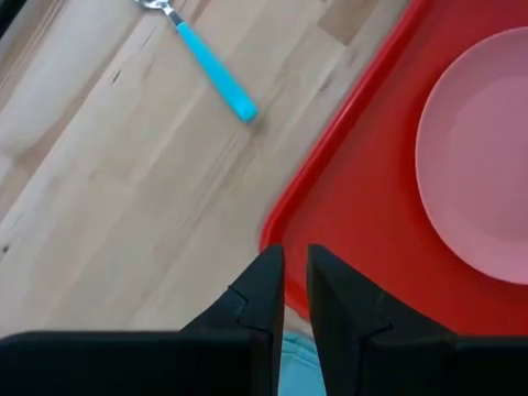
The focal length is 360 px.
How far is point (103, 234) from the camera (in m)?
0.346
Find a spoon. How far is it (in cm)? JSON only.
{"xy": [231, 89], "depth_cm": 33.9}
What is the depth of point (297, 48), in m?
0.350
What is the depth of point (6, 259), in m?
0.342
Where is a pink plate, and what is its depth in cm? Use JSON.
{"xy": [517, 142], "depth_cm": 35.9}
